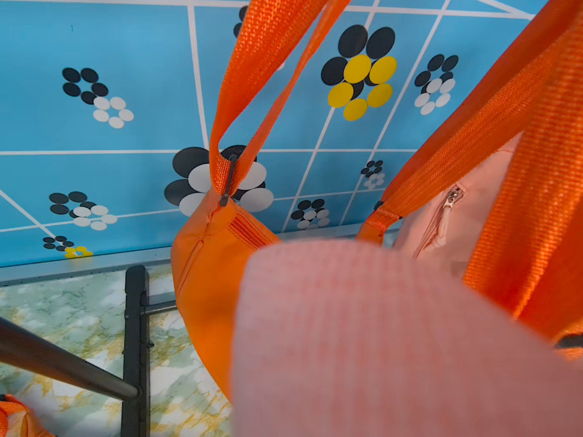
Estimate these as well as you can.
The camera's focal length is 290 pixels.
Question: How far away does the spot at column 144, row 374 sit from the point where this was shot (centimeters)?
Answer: 36.0

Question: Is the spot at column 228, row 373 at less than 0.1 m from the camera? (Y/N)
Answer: N

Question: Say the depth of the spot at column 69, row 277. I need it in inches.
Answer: 16.3

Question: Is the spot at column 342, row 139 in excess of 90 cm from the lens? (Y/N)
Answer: N

